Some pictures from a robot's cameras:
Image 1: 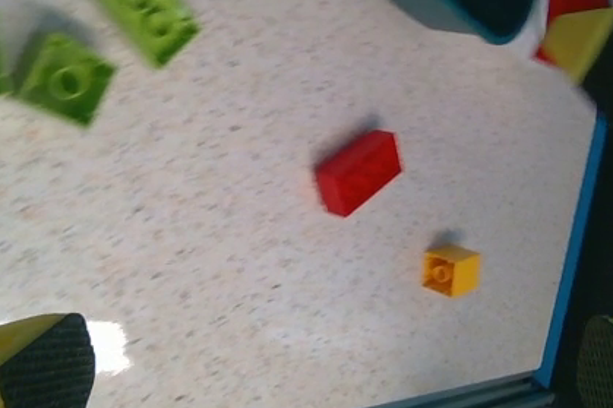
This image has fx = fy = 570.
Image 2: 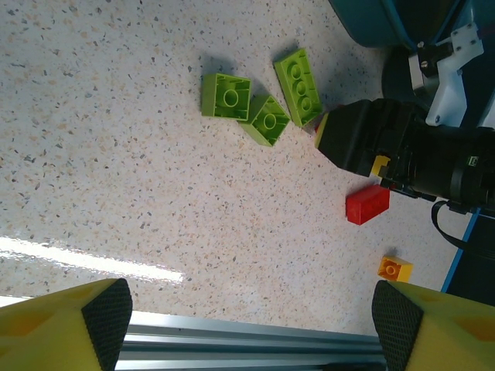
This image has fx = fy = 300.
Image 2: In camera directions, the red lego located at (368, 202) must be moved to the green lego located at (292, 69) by 11 cm to the left, 12 cm up and 10 cm back.
